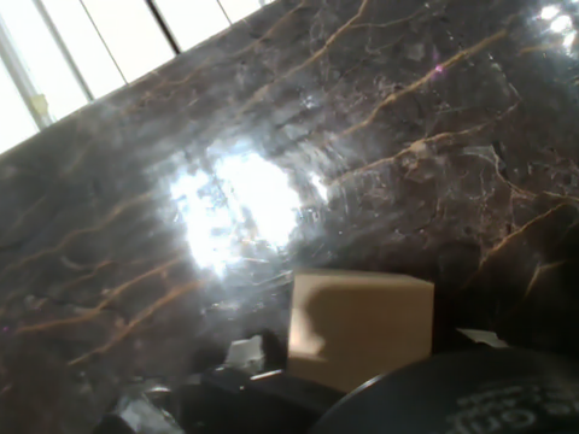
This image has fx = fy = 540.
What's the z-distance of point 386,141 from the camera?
0.250 meters
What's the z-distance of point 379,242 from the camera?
0.247 meters
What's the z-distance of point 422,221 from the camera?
0.248 meters
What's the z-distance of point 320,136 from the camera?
0.250 meters
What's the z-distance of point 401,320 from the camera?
0.197 meters
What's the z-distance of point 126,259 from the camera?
0.245 meters
